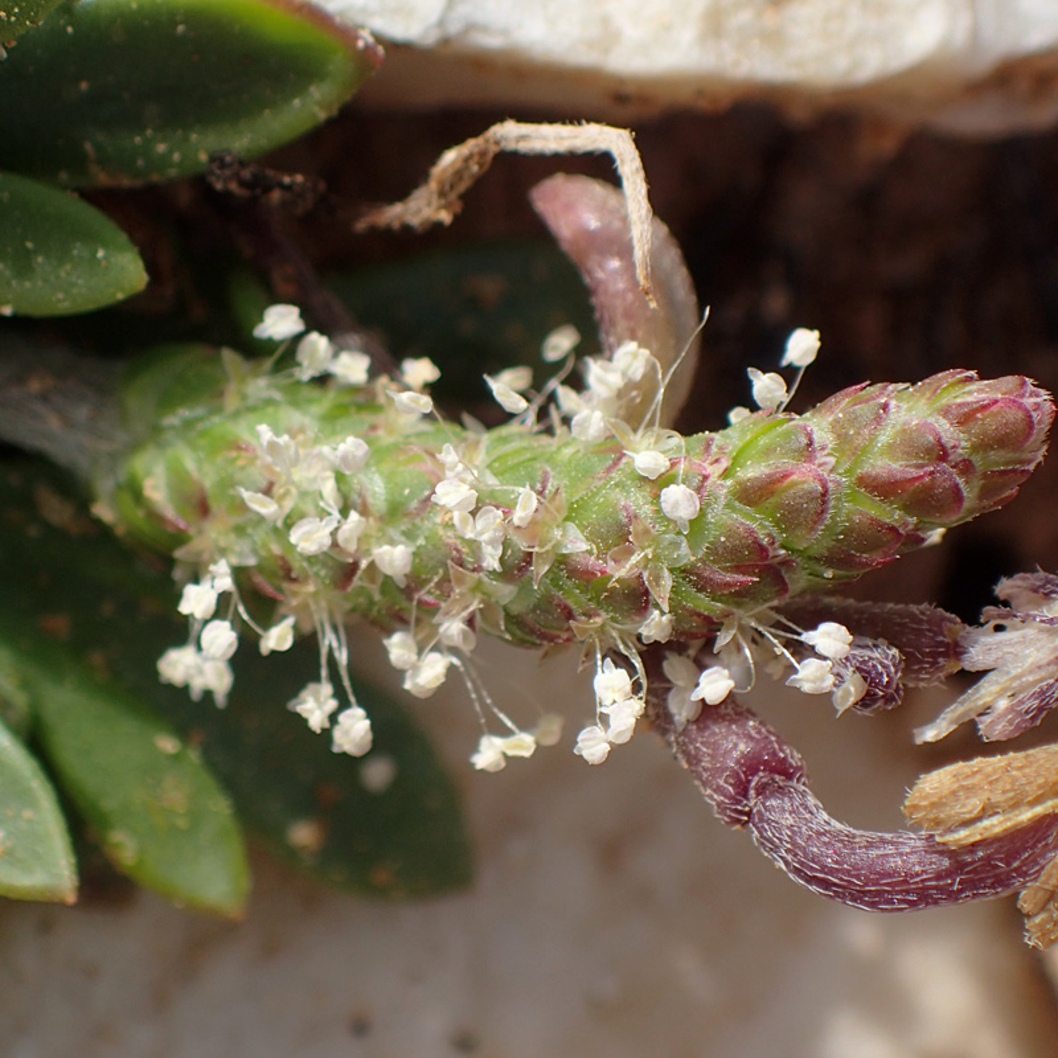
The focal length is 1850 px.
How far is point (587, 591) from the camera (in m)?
0.040
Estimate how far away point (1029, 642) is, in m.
0.039
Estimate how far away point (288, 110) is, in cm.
4.5
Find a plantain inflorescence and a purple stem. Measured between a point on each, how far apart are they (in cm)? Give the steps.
Plantain inflorescence: pixel (537, 521), depth ≈ 4.0 cm
Purple stem: pixel (828, 843), depth ≈ 3.9 cm
Difference across the image ≈ 0.9 cm
Depth difference = 4.0 - 3.9 = 0.1 cm
Distance = √(difference across the image² + depth difference²) = √(0.9² + 0.1²) = 0.9 cm
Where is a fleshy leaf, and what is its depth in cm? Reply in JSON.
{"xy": [130, 652], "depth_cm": 5.1}
